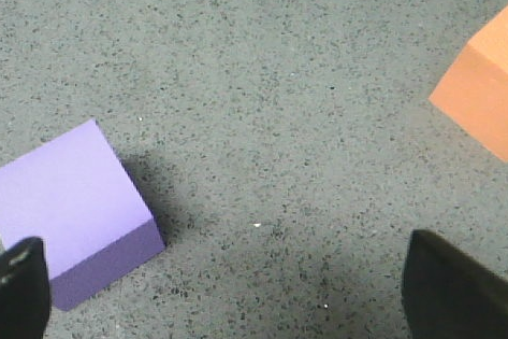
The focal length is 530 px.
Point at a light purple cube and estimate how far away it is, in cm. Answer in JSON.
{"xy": [69, 194], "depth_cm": 24.2}
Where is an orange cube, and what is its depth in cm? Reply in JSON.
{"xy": [505, 89], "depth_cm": 28.0}
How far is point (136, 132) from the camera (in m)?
0.32
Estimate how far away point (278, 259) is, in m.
0.29
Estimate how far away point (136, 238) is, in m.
0.25
